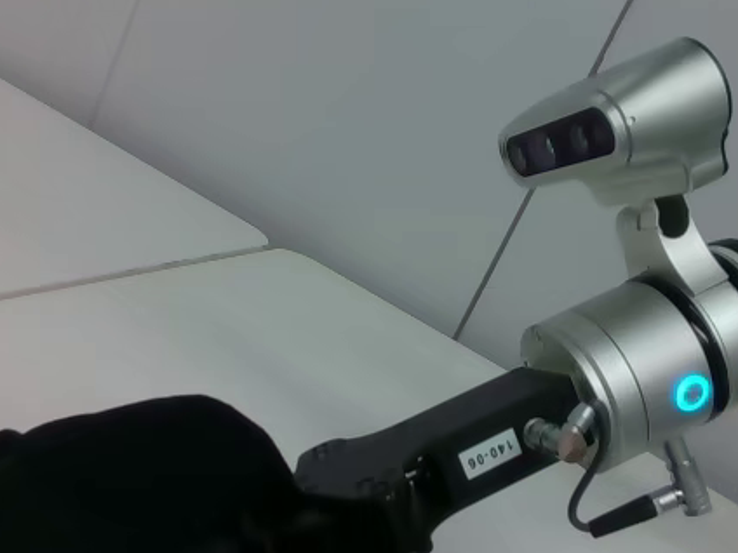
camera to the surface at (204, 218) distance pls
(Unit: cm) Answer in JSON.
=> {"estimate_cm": 85.4}
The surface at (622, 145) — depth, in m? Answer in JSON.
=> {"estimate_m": 0.404}
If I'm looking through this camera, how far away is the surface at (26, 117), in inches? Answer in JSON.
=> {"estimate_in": 34.9}
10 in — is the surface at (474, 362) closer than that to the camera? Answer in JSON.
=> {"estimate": false}
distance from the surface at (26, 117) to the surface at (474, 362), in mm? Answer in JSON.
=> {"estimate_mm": 423}
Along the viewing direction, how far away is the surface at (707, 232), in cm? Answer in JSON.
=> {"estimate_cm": 80.8}
